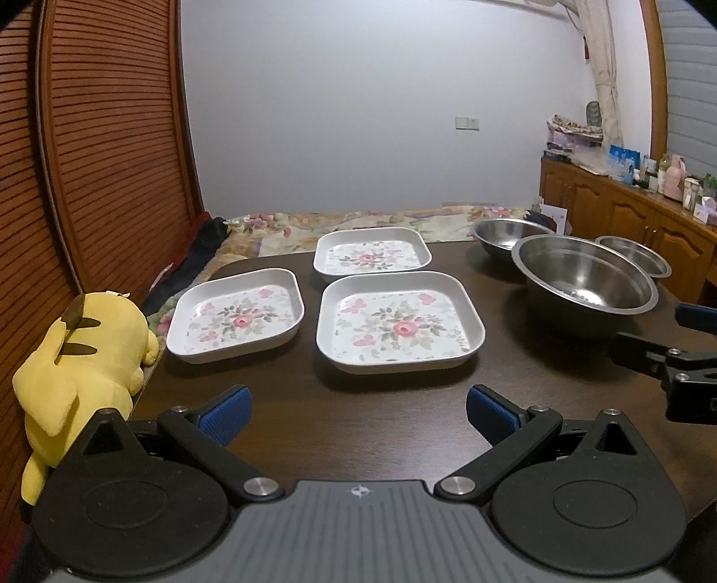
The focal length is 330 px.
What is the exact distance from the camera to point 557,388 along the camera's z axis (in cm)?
24.1

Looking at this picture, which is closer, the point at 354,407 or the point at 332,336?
the point at 354,407

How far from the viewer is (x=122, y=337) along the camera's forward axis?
1.821 feet

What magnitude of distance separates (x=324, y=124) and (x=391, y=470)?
7.078 ft

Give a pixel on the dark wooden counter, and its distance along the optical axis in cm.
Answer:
[381,430], 22.8 cm

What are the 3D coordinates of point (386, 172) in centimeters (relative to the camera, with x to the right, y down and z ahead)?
(16.2, -92.6, 209.4)

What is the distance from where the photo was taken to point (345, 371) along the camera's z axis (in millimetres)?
272

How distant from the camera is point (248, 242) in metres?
1.224

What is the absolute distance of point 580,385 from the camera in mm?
239

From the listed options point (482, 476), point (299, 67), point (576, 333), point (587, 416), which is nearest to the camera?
point (482, 476)

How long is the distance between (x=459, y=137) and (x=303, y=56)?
3.826 ft

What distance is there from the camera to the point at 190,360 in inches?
11.47

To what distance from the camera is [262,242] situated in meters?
1.246

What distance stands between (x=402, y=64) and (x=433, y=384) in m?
2.173

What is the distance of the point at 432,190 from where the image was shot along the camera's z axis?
217.0 centimetres

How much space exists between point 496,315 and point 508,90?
88.40 inches

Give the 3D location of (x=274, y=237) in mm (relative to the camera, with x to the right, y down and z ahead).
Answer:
(-356, -299, 1299)

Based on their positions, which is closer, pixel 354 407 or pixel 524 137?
pixel 354 407
